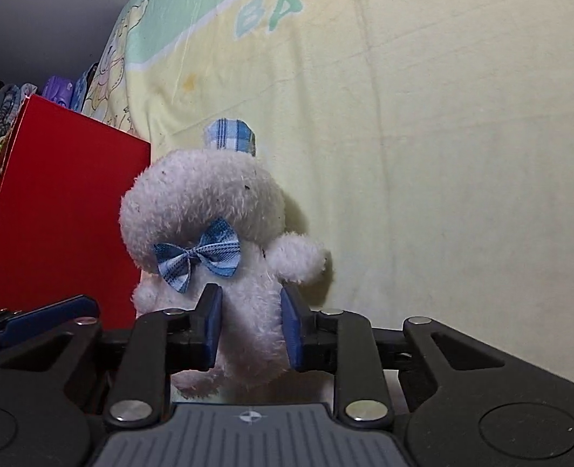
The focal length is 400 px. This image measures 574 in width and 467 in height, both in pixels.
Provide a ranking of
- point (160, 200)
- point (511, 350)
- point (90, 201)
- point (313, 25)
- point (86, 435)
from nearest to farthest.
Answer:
point (86, 435), point (511, 350), point (160, 200), point (313, 25), point (90, 201)

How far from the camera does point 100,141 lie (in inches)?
11.41

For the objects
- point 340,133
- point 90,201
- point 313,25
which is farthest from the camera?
point 90,201

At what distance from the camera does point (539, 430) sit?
50 millimetres

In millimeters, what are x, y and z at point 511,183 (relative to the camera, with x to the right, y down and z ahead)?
(83, -16, 131)

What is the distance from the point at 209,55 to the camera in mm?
316

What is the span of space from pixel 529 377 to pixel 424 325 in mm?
30

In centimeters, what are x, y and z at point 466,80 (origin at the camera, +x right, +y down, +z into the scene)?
(7.8, -6.3, 15.1)

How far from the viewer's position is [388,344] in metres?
0.090

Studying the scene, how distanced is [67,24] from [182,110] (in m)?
0.600

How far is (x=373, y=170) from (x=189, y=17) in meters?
0.314

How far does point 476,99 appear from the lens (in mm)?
146

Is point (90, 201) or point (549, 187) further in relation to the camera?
point (90, 201)

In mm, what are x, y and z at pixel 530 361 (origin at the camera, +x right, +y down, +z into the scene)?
(82, 45, 113)

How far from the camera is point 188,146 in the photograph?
297 mm

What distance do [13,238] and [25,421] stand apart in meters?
0.233

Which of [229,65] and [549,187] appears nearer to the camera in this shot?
[549,187]

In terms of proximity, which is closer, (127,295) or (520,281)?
(520,281)

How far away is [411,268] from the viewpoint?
0.154 meters

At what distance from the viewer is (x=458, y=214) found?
5.70 inches

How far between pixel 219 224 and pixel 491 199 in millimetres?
105

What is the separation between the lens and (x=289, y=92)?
0.755 ft

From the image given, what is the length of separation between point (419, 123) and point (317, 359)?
0.381ft
